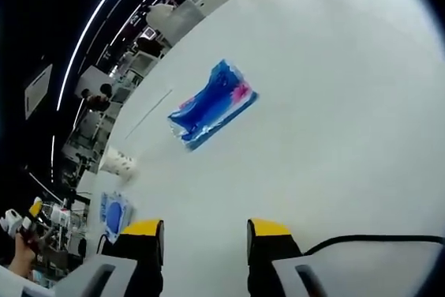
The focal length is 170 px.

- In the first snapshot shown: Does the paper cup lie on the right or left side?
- Left.
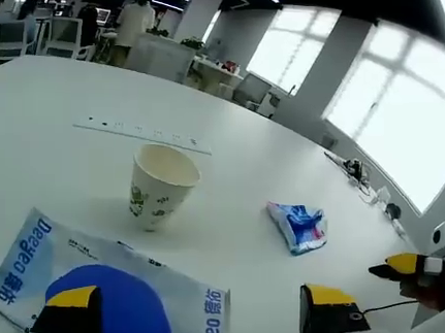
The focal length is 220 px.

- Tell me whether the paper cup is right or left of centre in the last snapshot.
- Left.
